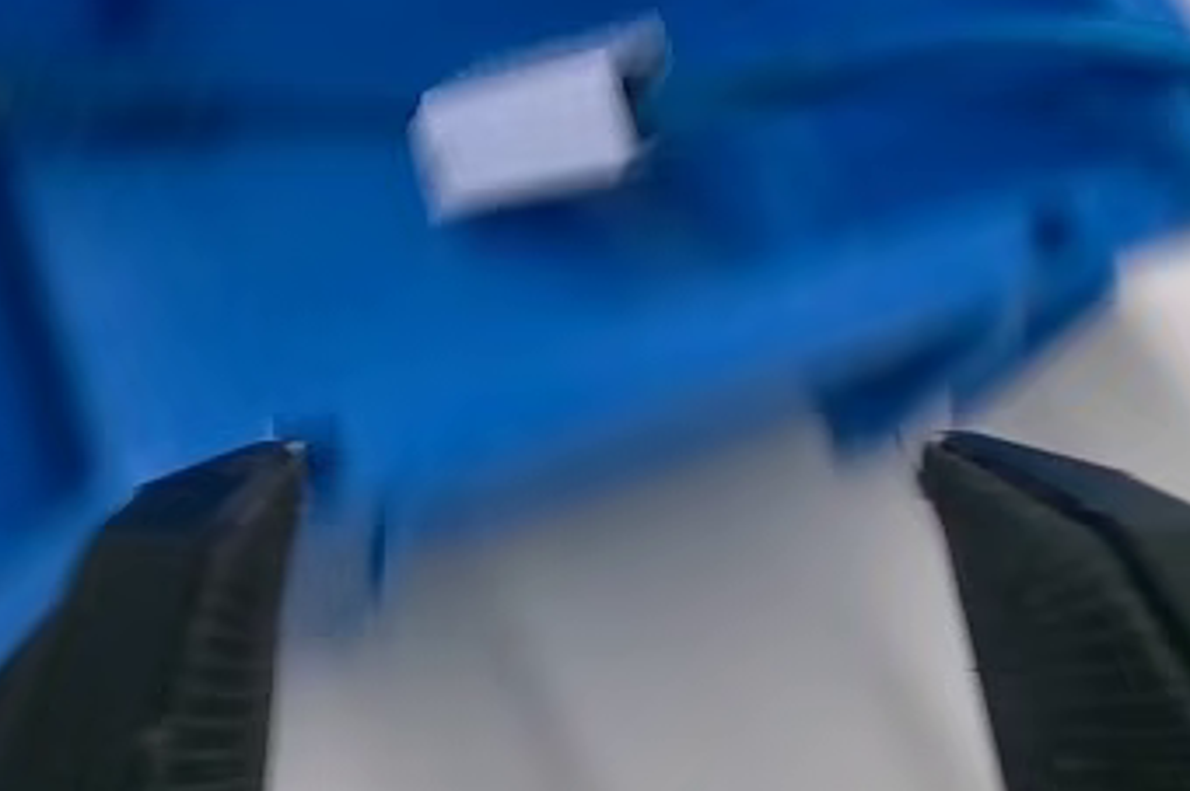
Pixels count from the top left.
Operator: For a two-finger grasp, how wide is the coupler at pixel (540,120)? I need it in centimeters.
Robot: 2.3 cm
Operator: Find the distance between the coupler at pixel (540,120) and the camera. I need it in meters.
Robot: 0.211 m
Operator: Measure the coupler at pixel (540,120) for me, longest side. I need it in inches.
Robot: 1.4 in
